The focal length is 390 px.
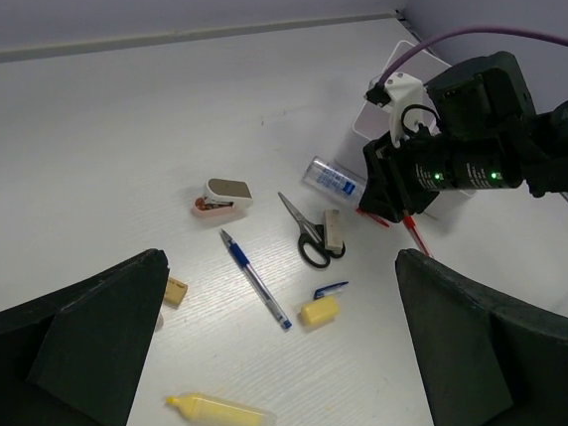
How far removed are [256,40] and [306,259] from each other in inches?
16.37

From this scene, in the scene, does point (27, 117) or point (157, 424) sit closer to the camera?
point (157, 424)

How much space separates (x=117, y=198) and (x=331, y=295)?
10.56 inches

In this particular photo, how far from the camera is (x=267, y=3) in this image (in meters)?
0.687

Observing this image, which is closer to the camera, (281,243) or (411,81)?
(411,81)

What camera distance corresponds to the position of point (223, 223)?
463 mm

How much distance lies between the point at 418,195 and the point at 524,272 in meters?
0.257

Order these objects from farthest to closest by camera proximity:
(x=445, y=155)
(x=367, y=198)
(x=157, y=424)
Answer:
(x=367, y=198) → (x=445, y=155) → (x=157, y=424)

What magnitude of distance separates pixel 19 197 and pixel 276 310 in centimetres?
29.8

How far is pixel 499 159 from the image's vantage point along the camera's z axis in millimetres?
333

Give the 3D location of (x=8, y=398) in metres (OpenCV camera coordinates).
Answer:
(-0.049, 0.033, 0.071)

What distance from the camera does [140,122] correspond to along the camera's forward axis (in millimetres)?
509

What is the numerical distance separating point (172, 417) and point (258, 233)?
211mm

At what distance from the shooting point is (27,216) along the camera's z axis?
1.333ft

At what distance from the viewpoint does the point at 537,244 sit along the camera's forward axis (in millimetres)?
590

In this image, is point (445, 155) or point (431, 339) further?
point (445, 155)

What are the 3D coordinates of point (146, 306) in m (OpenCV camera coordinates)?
(-0.047, 0.032, 0.133)

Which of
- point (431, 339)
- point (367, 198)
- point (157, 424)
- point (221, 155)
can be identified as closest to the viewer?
point (431, 339)

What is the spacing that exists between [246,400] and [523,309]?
1.109 ft

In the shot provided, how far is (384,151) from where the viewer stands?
41.6 cm

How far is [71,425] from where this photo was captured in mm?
90

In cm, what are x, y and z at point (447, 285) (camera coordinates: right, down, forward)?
(4.4, 1.9, 10.2)

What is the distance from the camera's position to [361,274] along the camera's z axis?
477 mm
